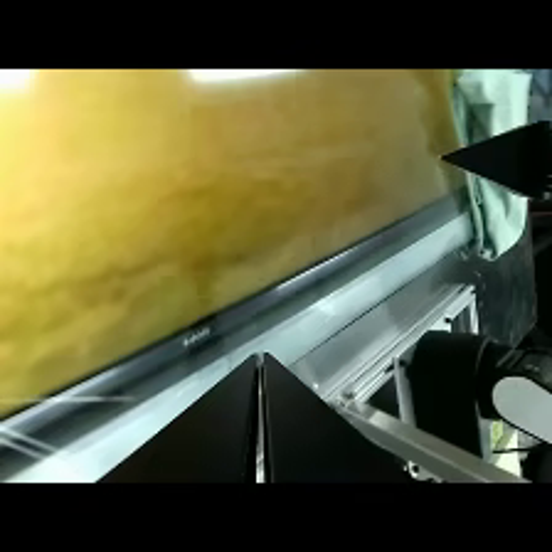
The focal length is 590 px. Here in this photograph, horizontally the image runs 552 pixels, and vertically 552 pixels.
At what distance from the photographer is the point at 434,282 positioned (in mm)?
757

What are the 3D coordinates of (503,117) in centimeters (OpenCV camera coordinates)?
(33.2, -22.7, 79.7)

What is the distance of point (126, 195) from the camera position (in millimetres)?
402

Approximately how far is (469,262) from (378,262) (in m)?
0.260

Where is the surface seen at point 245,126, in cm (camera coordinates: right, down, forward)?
(-1.0, -13.2, 49.3)

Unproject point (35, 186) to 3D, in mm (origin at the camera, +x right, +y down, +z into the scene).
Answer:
(-131, -59, 351)

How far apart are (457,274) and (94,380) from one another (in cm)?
57.8

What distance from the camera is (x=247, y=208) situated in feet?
1.626

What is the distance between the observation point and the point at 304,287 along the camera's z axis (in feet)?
1.825

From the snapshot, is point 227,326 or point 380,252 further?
point 380,252

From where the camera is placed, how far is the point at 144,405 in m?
0.396

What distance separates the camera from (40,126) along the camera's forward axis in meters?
0.353

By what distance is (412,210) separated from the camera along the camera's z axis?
2.406ft

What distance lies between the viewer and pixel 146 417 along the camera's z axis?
1.342 ft

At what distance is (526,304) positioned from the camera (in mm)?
1058

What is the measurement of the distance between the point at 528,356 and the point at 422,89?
35.4 cm

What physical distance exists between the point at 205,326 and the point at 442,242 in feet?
1.411

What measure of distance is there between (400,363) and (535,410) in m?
0.138

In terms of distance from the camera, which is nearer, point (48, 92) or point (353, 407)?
point (48, 92)

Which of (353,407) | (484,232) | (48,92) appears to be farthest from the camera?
(484,232)

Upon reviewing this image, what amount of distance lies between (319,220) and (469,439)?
29.0 centimetres

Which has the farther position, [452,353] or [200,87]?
[452,353]

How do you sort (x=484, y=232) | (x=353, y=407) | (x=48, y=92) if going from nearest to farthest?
(x=48, y=92) < (x=353, y=407) < (x=484, y=232)
